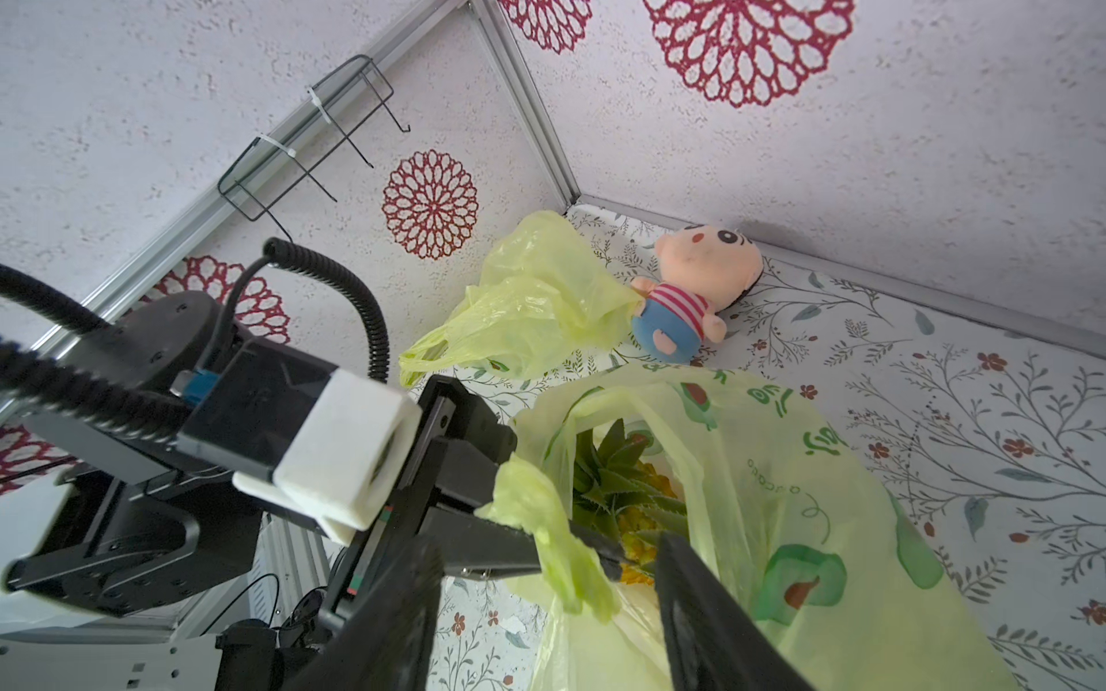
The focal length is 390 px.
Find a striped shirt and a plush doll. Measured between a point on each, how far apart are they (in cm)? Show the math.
Striped shirt: pixel (689, 306), depth ≈ 44.6 cm
Plush doll: pixel (712, 265), depth ≈ 44.0 cm
Gap in the image plane ≈ 4.9 cm
Depth gap = 44.6 - 44.0 = 0.6 cm
Total distance = √(gap in the image plane² + depth gap²) = √(4.9² + 0.6²) = 4.9 cm
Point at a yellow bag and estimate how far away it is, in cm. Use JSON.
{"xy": [547, 306], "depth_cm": 48.8}
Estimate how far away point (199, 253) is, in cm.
50.5
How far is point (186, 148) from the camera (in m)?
0.460
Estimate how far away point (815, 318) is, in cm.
44.6
